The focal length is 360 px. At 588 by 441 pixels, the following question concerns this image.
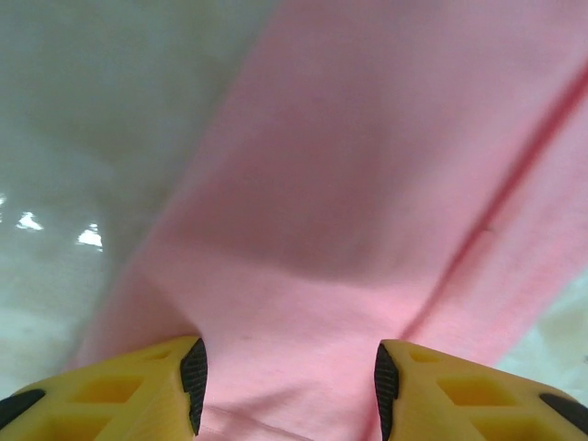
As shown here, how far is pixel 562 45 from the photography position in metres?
0.103

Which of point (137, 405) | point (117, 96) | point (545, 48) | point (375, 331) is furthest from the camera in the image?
point (375, 331)

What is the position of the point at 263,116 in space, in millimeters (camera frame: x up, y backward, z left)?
(27, -91, 6)

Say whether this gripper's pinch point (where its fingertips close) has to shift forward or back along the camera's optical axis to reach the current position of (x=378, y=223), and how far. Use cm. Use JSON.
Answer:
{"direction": "forward", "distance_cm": 1.8}

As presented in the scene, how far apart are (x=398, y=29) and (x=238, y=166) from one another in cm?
5.3

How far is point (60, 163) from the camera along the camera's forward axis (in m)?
0.083

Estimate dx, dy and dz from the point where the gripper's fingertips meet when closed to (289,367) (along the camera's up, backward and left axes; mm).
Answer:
(-16, -33, 0)

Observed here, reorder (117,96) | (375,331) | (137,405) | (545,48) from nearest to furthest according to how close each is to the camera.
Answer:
(137,405) → (117,96) → (545,48) → (375,331)

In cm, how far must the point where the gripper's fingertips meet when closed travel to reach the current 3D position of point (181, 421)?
3.0

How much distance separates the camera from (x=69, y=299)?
97 mm

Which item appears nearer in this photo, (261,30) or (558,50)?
(261,30)

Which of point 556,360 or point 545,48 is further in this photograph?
point 556,360

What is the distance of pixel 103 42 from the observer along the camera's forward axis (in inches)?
3.00

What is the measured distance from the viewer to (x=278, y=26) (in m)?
0.083

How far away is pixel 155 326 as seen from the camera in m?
0.107

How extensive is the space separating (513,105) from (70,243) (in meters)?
0.130

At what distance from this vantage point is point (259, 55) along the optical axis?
0.278ft

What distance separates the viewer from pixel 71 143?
0.269 feet

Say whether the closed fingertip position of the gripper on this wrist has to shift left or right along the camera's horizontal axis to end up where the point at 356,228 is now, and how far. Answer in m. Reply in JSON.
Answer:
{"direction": "right", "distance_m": 0.020}

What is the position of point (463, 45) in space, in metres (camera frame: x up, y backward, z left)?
(0.048, -0.096, -0.047)

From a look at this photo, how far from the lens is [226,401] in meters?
0.126

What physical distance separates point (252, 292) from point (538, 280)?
114 mm

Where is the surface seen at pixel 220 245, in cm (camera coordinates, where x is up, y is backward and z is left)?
(-0.6, -10.1, 1.9)

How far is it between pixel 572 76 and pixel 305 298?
0.347 ft

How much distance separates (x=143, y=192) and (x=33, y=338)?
0.053m

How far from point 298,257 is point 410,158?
4.4 centimetres

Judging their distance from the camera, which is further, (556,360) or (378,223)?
(556,360)
